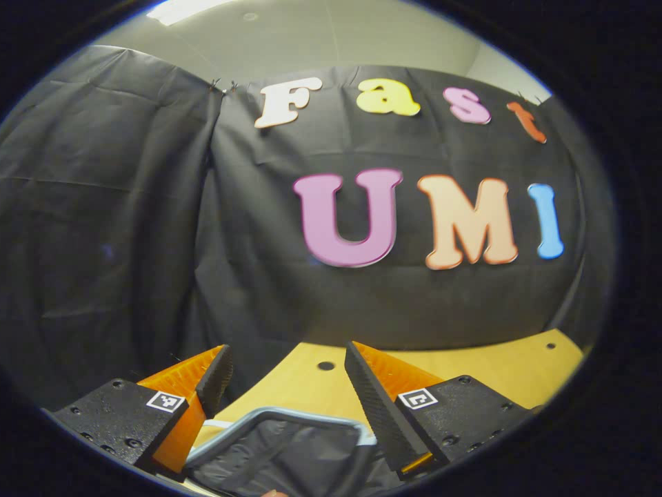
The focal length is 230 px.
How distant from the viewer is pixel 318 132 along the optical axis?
0.688 meters

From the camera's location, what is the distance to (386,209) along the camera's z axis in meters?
0.650

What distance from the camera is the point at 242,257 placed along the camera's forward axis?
76.1cm

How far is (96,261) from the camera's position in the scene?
363 millimetres

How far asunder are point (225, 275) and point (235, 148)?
58.6cm

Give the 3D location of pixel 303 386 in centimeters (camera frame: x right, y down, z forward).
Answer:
(-5.3, 40.9, 47.2)

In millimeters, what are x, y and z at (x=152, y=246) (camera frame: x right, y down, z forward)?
(-601, -10, 570)

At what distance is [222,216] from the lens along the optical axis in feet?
2.516

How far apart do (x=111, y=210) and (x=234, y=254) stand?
19.35 inches

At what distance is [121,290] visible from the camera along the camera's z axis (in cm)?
44.8

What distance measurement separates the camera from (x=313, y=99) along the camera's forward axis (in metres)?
0.683

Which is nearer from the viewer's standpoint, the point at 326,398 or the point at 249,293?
the point at 326,398

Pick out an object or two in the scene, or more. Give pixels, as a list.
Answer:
- suitcase [281, 449]

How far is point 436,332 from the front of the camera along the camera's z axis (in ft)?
2.151

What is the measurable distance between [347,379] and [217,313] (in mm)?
599

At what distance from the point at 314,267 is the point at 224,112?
912 mm

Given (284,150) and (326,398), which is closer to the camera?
(326,398)
